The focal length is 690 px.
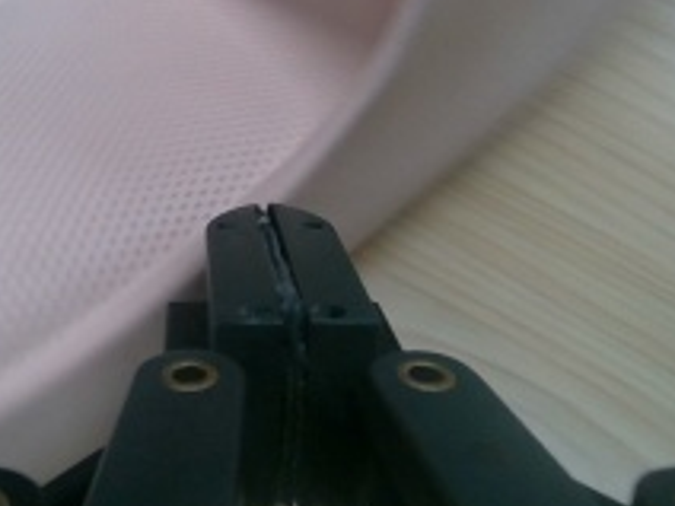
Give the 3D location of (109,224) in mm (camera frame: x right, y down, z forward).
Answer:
(-42, -5, 122)

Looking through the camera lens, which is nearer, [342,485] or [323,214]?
[342,485]

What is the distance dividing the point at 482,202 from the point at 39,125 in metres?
0.095

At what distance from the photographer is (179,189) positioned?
0.130 meters

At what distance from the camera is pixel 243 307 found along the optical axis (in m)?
0.080

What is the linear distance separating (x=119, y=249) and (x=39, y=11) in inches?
3.31

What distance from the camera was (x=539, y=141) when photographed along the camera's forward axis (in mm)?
158

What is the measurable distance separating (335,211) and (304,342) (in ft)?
0.157

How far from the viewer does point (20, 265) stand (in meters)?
0.114

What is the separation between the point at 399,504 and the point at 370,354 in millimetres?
16

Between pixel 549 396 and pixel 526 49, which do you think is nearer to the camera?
pixel 549 396

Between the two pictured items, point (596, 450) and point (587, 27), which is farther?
point (587, 27)

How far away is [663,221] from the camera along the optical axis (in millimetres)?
151

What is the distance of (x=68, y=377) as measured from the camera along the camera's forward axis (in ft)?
0.318

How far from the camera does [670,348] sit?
0.451 feet

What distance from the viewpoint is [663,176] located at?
0.157 m

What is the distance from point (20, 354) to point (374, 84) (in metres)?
0.075

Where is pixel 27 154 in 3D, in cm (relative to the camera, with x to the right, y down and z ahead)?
(-6.4, -2.1, 13.4)

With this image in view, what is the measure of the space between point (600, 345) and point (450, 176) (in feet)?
0.137

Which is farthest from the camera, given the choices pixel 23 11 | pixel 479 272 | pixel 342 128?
pixel 23 11

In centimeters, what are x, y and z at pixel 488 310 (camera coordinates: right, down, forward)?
(2.7, 1.1, 13.7)

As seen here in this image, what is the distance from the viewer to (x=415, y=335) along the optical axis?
13.2cm

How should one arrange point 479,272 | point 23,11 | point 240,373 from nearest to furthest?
point 240,373
point 479,272
point 23,11
